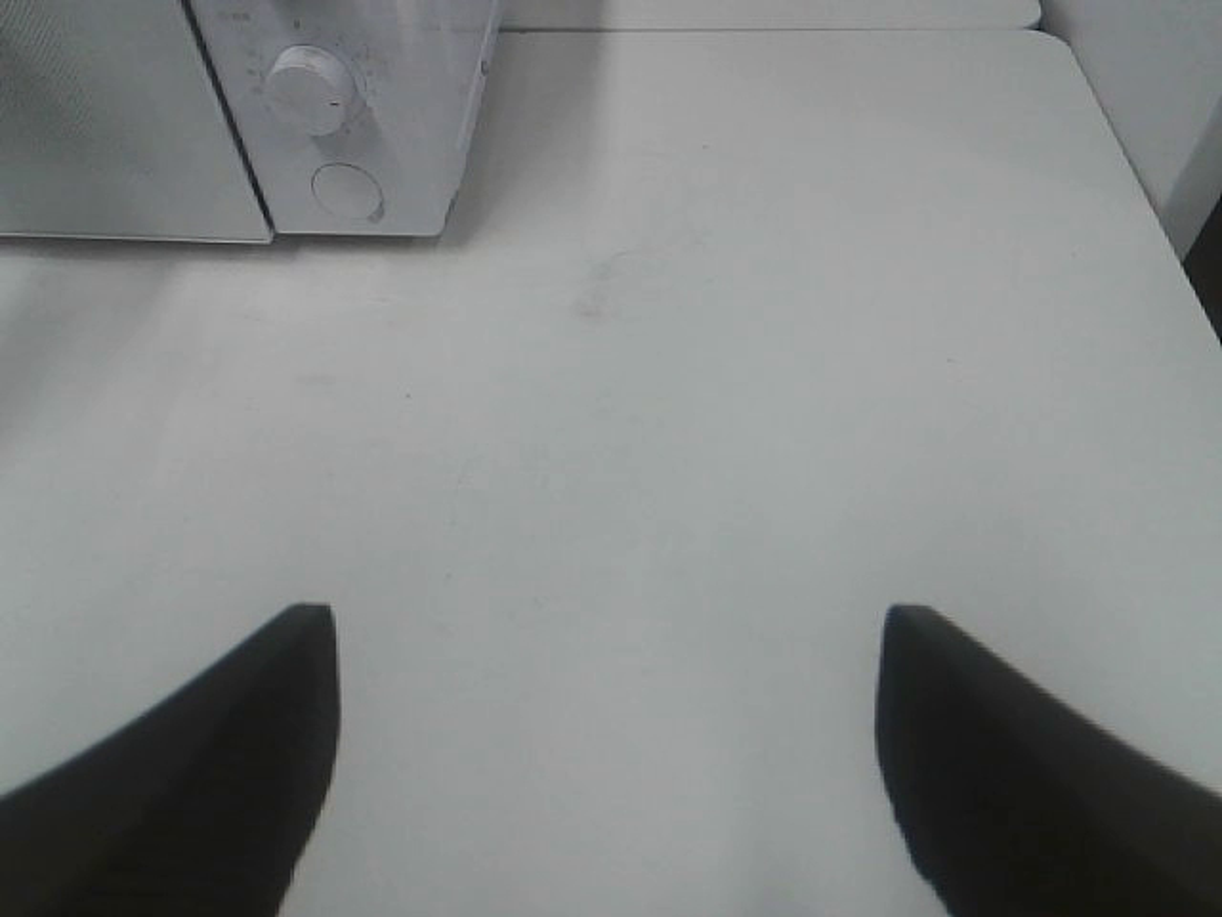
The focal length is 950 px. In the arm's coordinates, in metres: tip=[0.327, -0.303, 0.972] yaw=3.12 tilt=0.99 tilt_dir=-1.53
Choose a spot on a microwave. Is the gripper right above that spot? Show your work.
Microwave: pixel (361, 115)
Going straight down, the gripper lands: below the picture
Error right in the picture ≈ -0.128 m
Error up in the picture ≈ 0.344 m
Picture right, in the arm's axes = (cos(yaw), sin(yaw)) = (cos(3.12), sin(3.12)) = (-1.000, 0.022)
Picture up, in the arm's axes = (-sin(yaw), cos(yaw)) = (-0.022, -1.000)
Move = error right × picture right + error up × picture up = -0.128 × (-1.000, 0.022) + 0.344 × (-0.022, -1.000) = (0.120, -0.347) m
New position = tip + move = (0.327, -0.303) + (0.120, -0.347) = (0.447, -0.650) m
Distance to move = √(0.120² + (-0.347)²) = 0.367 m
Lined up (within 0.02 m)? 0.367 ≥ 0.02, so no
